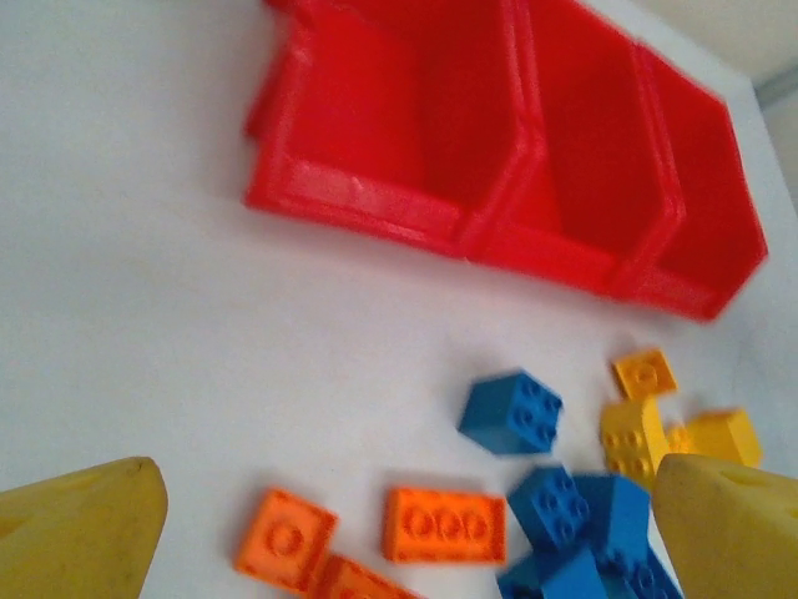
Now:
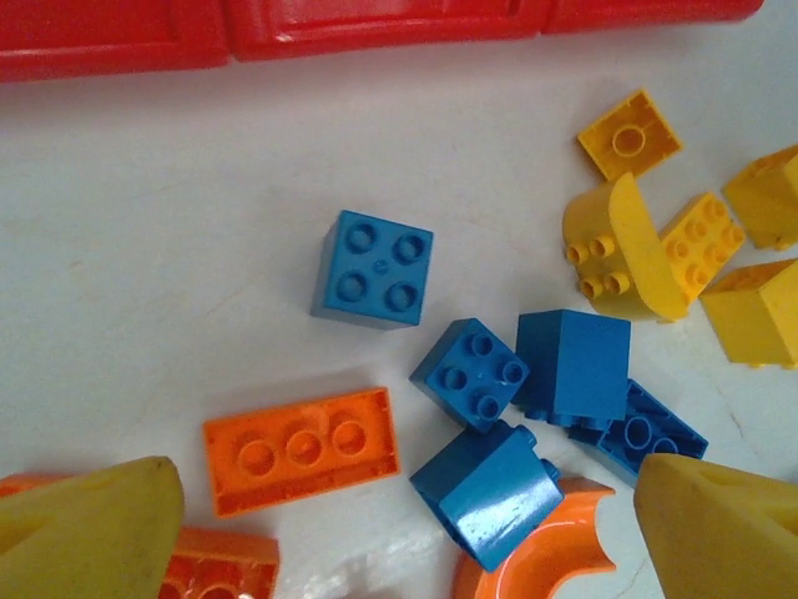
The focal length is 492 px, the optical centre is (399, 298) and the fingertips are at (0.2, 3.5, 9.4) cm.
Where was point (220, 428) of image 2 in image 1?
[402, 495]
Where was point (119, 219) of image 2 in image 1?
[366, 330]
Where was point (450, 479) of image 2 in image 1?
[544, 575]
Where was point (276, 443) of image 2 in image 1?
[432, 517]
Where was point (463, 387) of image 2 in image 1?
[553, 511]
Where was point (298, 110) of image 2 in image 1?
[471, 296]
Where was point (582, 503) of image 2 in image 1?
out of view
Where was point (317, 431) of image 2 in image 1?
[459, 516]
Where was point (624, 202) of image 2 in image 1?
[650, 413]
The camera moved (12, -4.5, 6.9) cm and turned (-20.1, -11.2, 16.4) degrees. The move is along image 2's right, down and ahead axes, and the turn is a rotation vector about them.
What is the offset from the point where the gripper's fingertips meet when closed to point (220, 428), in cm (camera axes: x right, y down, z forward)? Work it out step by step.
In image 1: (402, 495)
Lens distortion: small
With the camera's turn undone = (402, 495) rotated by (20.1, 11.2, -16.4) degrees = (525, 295)
Disparity in x = 525 - 220 = 305 px
Pixels from centre = 525 - 399 = 126 px
Depth = (focal length * move right - pixels from centre * move ahead) / disparity = (492 * 12 - 126 * 6.9) / 305 = (5904 - 869.4) / 305 = 5034.6 / 305 = 16.5 cm
Right of the camera = (x - centre x) * depth / focal length = (220 - 399) * 16.5 / 492 = -6.0 cm
Down from the camera = (y - centre y) * depth / focal length = (428 - 298) * 16.5 / 492 = 4.4 cm
From the fingertips = (right, down, depth) - fingertips = (-6.0, 4.4, 16.5) - (0.2, 3.5, 9.4) = (-6.2, 0.9, 7.1) cm
Would closing now pinch that exact spot? no
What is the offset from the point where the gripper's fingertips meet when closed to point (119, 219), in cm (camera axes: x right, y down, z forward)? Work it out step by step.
In image 1: (366, 330)
Lens distortion: small
With the camera's turn undone = (366, 330) rotated by (20.1, 11.2, -16.4) degrees = (448, 149)
Disparity in x = 448 - 119 = 329 px
Pixels from centre = 448 - 399 = 49 px
Depth = (focal length * move right - pixels from centre * move ahead) / disparity = (492 * 12 - 49 * 6.9) / 329 = (5904 - 338.1) / 329 = 5565.9 / 329 = 16.9 cm
Right of the camera = (x - centre x) * depth / focal length = (119 - 399) * 16.9 / 492 = -9.6 cm
Down from the camera = (y - centre y) * depth / focal length = (219 - 298) * 16.9 / 492 = -2.7 cm
From the fingertips = (right, down, depth) - fingertips = (-9.6, -2.7, 16.9) - (0.2, 3.5, 9.4) = (-9.8, -6.2, 7.5) cm
Would closing now pinch that exact spot? no
